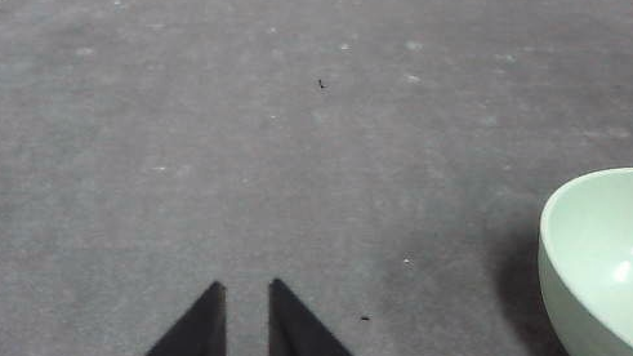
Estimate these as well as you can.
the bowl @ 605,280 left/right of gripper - right
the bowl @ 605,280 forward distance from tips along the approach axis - 12.5 cm
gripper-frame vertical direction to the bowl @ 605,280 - down
